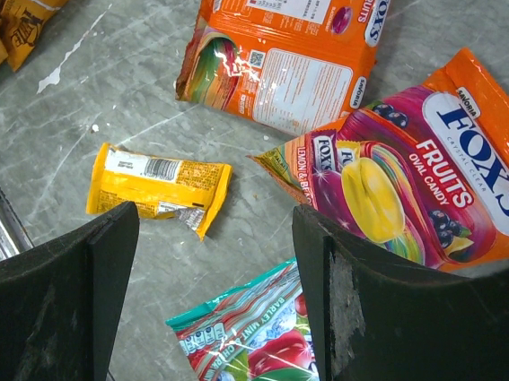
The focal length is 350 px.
Quick sanity check: is the yellow pack at 187,191 closer than 7.8 cm to the end effector tips? Write 1 for yes and 0 for no. -> 0
Quick sanity check: is the orange bag at 280,52 closer than 10 cm to the end effector tips? Write 1 for yes and 0 for no. -> 0
Quick sanity check: is the orange packet at 410,171 closer than 20 cm to the end effector tips? Write 1 for yes and 0 for no. -> 1
